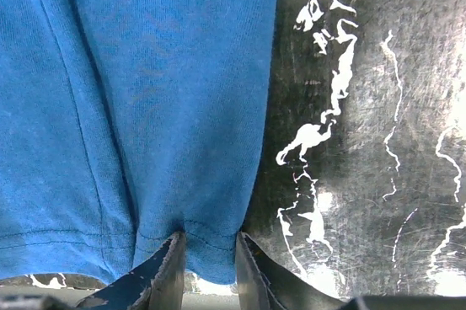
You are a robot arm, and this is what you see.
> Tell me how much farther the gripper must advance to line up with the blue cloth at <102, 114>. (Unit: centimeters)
Close to 2.5 cm.
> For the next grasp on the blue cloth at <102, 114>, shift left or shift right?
The answer is left.
